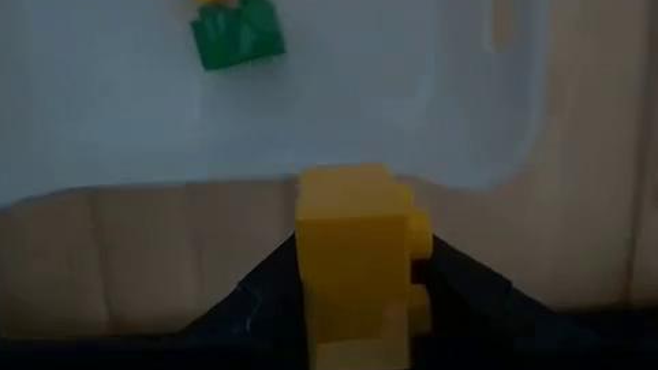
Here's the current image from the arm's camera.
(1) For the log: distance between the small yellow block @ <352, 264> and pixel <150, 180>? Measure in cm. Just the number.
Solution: 15.2
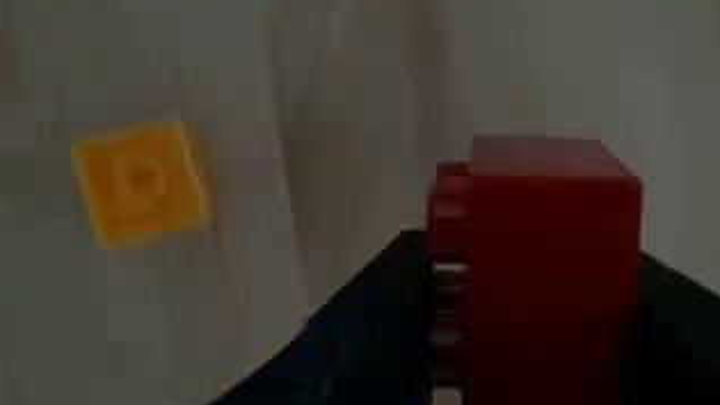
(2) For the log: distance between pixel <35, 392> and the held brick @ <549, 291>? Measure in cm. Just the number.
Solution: 21.4
